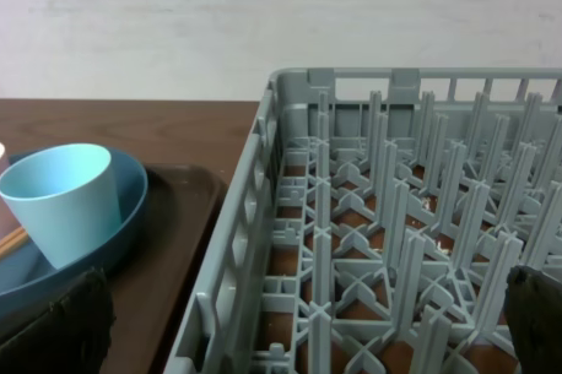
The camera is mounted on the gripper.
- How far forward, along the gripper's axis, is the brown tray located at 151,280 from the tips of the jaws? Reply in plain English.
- 7.0 inches.
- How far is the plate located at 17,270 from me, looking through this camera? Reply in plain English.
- The plate located at 17,270 sits about 12.6 inches away.
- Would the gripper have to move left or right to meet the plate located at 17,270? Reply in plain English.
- Left, judging by the image.
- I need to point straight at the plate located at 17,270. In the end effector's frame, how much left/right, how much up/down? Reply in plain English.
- The sideways and vertical offset from the gripper's axis to the plate located at 17,270 is 9.0 inches to the left and 5.7 inches down.
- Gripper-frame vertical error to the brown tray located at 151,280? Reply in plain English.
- The up/down offset of the brown tray located at 151,280 from the tool axis, in the gripper's frame, is 5.9 inches down.
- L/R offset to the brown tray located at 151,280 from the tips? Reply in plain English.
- For the brown tray located at 151,280: 4.7 inches to the left.
